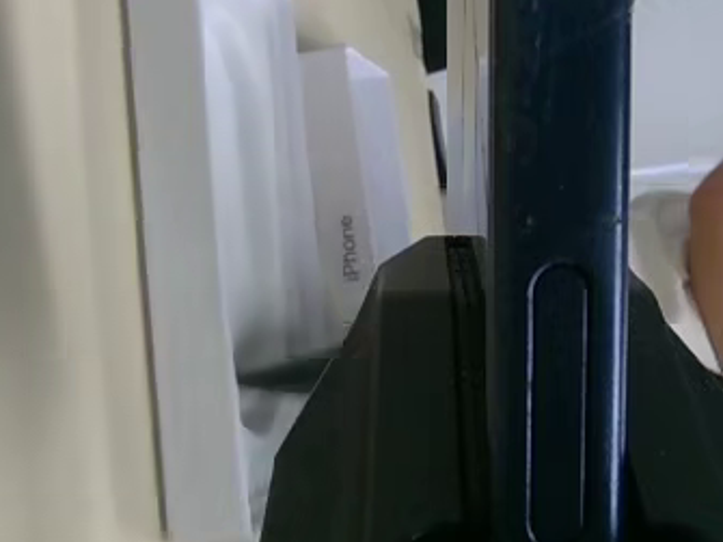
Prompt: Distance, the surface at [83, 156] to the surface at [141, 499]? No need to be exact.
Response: It's about 8 cm.

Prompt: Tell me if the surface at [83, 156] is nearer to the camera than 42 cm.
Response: Yes.

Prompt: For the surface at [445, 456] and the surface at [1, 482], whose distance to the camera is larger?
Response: Looks like the surface at [1, 482].

